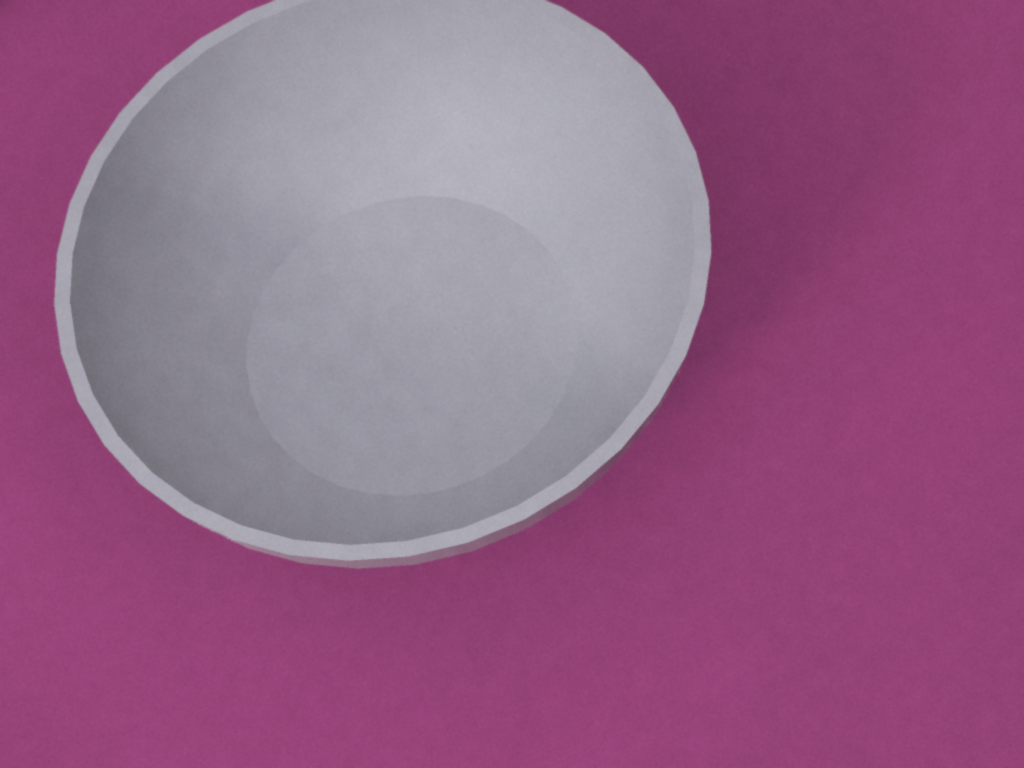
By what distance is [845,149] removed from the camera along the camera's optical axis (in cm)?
59.4

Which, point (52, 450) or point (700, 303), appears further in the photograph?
point (52, 450)

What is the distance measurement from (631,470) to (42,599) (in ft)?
0.39

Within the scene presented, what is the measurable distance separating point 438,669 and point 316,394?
6.2 centimetres

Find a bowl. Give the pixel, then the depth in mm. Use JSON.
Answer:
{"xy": [383, 274], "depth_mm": 590}

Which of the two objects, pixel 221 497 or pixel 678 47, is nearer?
pixel 221 497

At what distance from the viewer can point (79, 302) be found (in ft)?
1.83

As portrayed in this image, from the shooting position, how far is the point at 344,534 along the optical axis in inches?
21.78

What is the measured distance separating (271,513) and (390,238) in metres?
0.07

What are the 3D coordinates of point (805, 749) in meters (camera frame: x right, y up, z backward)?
(0.054, -0.067, -0.540)

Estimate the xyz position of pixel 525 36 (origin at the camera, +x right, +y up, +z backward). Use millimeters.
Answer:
(3, 68, -575)

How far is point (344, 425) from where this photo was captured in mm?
577

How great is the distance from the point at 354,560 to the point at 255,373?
0.241 feet

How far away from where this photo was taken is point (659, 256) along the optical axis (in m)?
0.56

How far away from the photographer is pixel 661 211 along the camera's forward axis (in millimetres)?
563

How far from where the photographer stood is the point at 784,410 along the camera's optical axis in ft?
1.87

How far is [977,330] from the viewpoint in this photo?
1.877 ft
